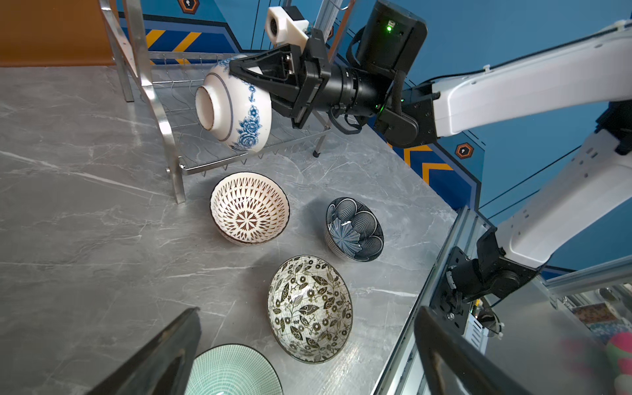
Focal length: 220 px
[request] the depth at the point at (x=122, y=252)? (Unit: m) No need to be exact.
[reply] 0.27
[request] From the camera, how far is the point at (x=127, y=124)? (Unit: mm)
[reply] 381
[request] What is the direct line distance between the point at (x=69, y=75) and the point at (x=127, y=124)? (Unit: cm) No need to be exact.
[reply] 14
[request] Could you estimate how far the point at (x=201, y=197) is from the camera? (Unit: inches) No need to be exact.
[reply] 14
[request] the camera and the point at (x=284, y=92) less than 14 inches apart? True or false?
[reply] true
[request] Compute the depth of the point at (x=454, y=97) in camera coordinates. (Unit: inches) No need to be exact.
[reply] 10
